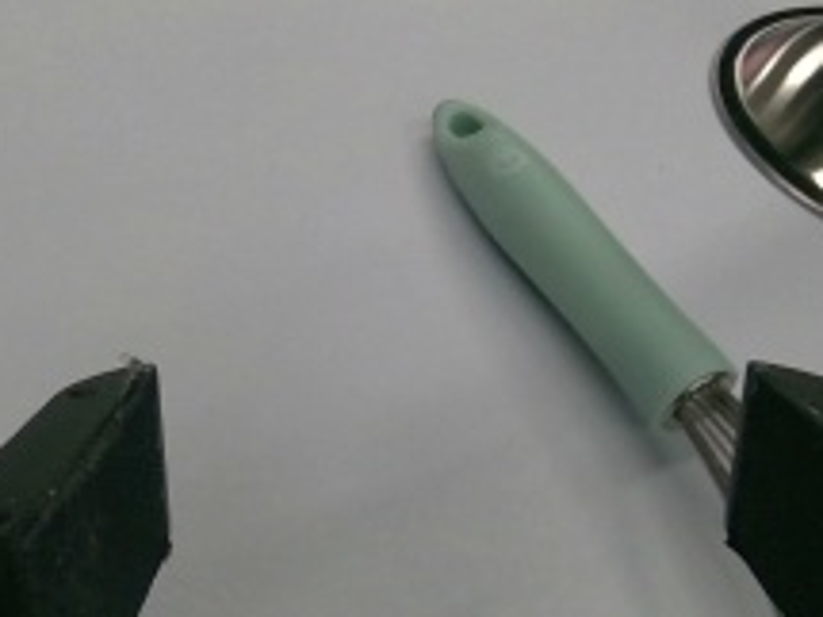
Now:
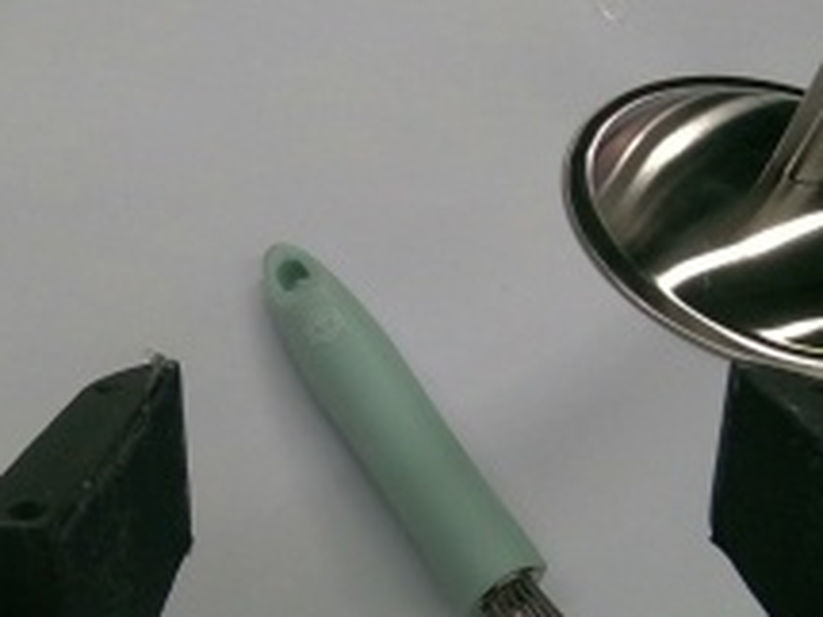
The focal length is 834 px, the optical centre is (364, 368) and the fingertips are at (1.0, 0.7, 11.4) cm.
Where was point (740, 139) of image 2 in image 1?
out of view
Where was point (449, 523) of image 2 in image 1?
[636, 334]
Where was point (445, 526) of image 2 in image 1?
[631, 338]
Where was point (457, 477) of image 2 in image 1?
[642, 295]
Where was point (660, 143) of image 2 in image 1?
[807, 53]
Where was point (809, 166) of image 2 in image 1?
out of view
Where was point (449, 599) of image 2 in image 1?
[632, 409]
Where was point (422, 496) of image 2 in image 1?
[606, 312]
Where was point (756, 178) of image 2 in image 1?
out of view
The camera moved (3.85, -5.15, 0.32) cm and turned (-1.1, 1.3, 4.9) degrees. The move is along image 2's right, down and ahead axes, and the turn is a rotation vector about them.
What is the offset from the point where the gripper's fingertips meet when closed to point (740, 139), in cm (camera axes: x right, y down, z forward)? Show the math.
Same point in image 1: out of view, so can't triangulate
Depth by eye ≈ 29.6 cm
Right of the camera ≈ 13.5 cm
Down from the camera ≈ -8.2 cm
From the fingertips = (right, down, depth) - fingertips = (13.5, -8.2, 29.6) - (1.0, 0.7, 11.4) = (12.5, -8.9, 18.2) cm
Between the fingers? no
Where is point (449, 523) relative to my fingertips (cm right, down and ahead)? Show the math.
Same point in image 1: (636, 334)
Lens distortion: small
Corrected for the turn = (636, 334) rotated by (1.1, -1.3, -4.9) degrees = (611, 296)
Disparity in y = 296 - 523 = -227 px
Pixels from centre = 296 - 368 = -72 px
Depth = (focal length * move down - pixels from centre * move ahead) / disparity = (834 * (-5.15) - (-72) * 0.32) / (-227) = (-4295.1 - (-23.04)) / (-227) = -4272.06 / (-227) = 18.8 cm
Right of the camera = (x - centre x) * depth / focal length = (449 - 364) * 18.8 / 834 = 1.9 cm
Down from the camera = (y - centre y) * depth / focal length = (523 - 368) * 18.8 / 834 = 3.5 cm
From the fingertips = (right, down, depth) - fingertips = (1.9, 3.5, 18.8) - (1.0, 0.7, 11.4) = (0.9, 2.8, 7.4) cm
Between the fingers? no
